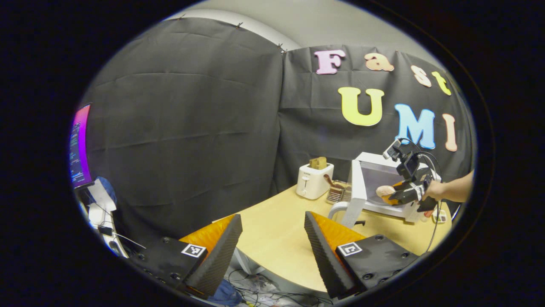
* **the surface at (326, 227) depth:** 102 mm.
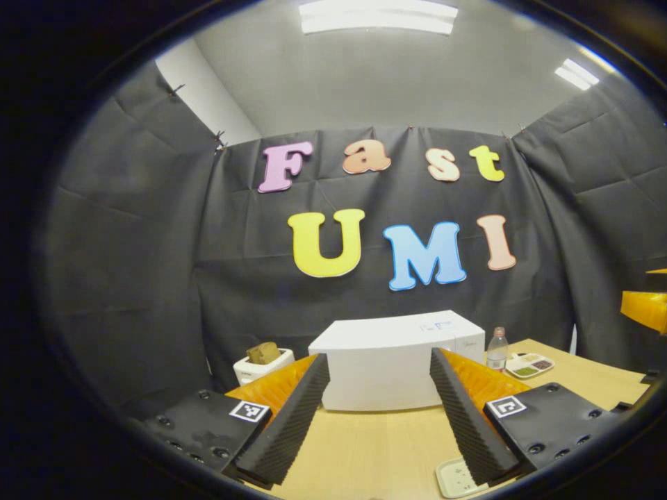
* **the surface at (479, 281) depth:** 877 mm.
